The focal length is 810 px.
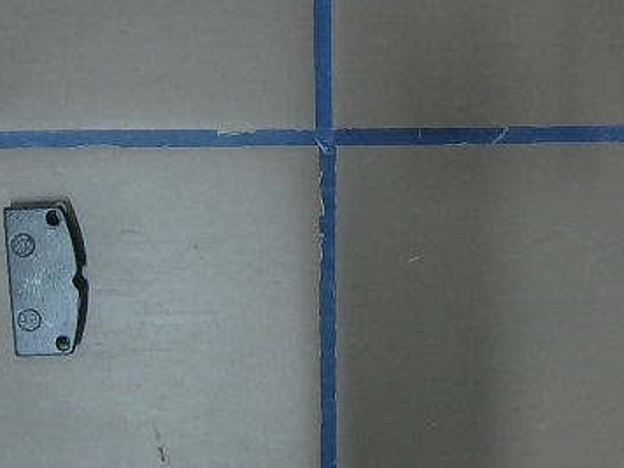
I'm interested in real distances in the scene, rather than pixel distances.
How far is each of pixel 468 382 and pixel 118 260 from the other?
226mm

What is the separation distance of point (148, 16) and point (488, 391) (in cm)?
30.4

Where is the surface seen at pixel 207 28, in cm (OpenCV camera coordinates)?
(-6.0, -11.8, 46.4)

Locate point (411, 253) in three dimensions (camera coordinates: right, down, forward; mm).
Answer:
(60, 12, 489)

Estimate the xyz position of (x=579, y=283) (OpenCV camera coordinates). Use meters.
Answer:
(0.162, 0.030, 0.494)

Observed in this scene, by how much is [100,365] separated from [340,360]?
0.15m

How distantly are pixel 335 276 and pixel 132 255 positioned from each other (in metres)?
0.12

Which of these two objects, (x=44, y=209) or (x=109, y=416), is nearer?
(x=44, y=209)

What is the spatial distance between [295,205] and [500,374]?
16.4cm

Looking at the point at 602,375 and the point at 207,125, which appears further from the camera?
the point at 602,375

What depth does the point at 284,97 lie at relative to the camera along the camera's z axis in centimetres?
47.2

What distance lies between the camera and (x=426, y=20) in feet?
1.53

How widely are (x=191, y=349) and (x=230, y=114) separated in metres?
0.14

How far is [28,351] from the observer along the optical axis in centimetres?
48.7

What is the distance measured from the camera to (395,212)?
19.09 inches

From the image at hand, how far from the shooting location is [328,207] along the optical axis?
484 mm

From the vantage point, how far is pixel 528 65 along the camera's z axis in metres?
0.47

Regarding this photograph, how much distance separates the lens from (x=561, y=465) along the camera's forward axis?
515 millimetres

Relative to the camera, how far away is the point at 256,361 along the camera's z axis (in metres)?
0.50

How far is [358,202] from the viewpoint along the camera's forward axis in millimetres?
483
